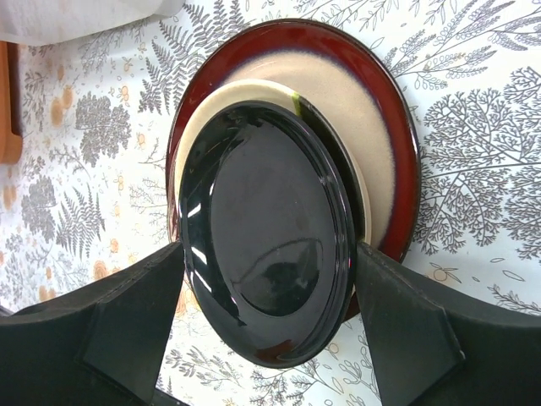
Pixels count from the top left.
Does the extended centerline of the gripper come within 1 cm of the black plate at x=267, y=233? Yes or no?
No.
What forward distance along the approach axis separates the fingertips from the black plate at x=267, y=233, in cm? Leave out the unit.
2.8
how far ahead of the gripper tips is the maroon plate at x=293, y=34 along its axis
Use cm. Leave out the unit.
13.3
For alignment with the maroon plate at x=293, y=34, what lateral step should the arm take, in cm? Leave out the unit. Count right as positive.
1.5
